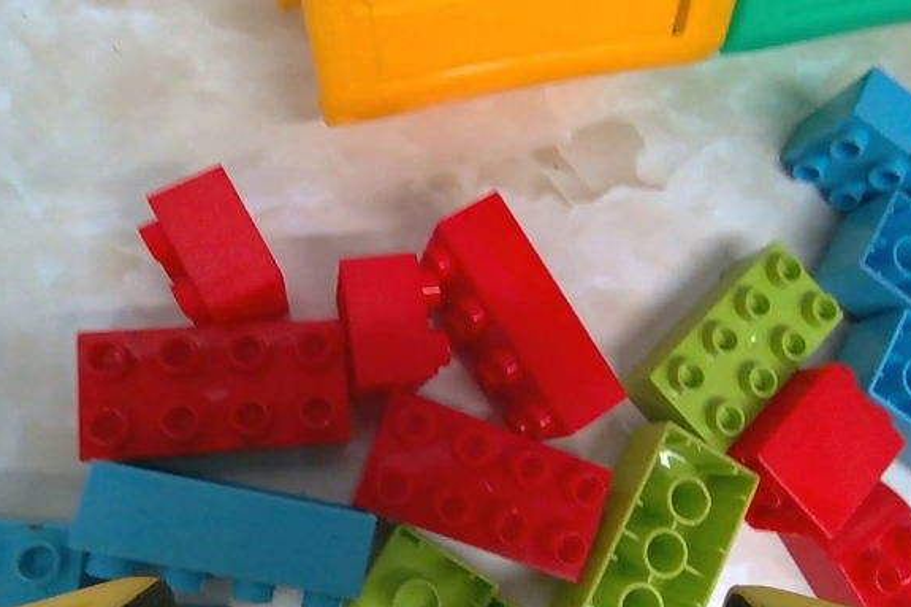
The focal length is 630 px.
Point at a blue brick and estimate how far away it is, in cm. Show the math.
Location: (222, 530)
Endpoints: (76, 515), (368, 565)
Span in pixels = √((368 - 76)² + (565 - 515)²) = 296 px
Real span ≈ 6.4 cm
Depth = focal length · real span / span in pixels = 630 · 6.4 / 296 = 13.6 cm
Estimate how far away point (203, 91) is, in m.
0.18
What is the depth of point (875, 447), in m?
0.17
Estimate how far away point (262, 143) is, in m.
0.18
